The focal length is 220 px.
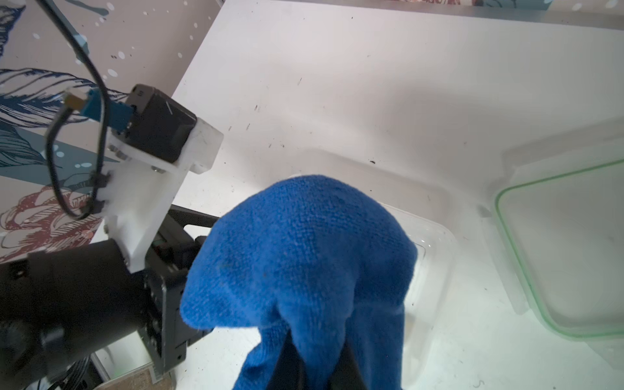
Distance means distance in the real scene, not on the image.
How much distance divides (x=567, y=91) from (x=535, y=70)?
4.0 cm

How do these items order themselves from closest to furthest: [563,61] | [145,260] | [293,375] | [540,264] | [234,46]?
[293,375], [145,260], [540,264], [563,61], [234,46]

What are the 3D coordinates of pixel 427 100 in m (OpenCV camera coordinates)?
(0.159, -0.119, 0.301)

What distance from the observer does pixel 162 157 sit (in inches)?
4.78

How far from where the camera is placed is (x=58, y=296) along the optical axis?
3.77 inches

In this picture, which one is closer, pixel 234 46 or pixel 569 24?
pixel 569 24

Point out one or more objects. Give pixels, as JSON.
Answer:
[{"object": "blue cloth", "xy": [303, 256]}]

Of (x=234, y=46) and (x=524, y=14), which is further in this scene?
(x=234, y=46)

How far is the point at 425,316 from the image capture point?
24.2 cm

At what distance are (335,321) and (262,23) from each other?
54.2cm

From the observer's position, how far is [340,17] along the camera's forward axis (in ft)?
1.274

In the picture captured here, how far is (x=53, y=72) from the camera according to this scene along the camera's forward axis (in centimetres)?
38.1

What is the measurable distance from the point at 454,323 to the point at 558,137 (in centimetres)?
22.4

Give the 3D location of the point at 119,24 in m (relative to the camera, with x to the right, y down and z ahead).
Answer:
(-0.373, -0.306, 0.424)

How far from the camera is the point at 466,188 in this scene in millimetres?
259

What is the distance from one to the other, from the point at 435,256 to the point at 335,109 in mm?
237

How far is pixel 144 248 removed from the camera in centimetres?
11.7

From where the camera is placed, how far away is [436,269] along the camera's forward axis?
24.9cm
